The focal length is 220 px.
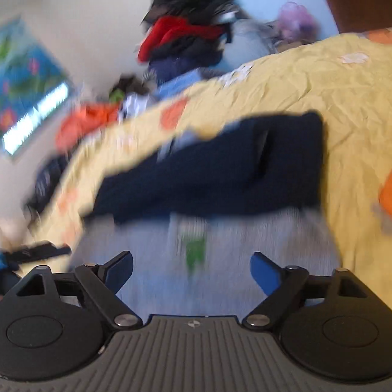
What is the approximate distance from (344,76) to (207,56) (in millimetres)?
1336

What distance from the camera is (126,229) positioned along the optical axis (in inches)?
11.97

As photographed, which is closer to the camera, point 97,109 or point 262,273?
point 262,273

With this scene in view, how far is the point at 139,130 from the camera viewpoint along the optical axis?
1.873 feet

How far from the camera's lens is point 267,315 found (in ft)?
0.19

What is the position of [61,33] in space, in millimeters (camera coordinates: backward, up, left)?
(-1850, 2034, 1651)

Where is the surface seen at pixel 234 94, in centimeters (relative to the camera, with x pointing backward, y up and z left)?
(-41.4, 20.3, -7.6)

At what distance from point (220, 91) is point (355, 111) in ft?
1.05

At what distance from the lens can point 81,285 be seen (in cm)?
7.1

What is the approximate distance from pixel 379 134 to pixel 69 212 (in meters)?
0.65

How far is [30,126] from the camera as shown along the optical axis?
1.74 meters

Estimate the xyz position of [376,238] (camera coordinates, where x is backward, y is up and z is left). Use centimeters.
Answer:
(-12.3, -3.0, -13.2)

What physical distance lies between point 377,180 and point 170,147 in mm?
337

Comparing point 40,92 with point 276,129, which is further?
point 40,92

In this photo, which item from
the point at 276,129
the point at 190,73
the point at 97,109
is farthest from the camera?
the point at 97,109

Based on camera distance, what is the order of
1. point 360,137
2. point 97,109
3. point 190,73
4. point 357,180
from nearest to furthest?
point 357,180, point 360,137, point 190,73, point 97,109

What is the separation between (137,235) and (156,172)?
10.4 cm

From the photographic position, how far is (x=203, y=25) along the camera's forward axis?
1.29m

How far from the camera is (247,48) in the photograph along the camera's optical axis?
1.30 metres

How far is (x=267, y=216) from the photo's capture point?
19.3cm

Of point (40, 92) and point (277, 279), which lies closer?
point (277, 279)

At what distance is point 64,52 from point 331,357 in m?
3.05

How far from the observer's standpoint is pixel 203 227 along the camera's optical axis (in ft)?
0.74
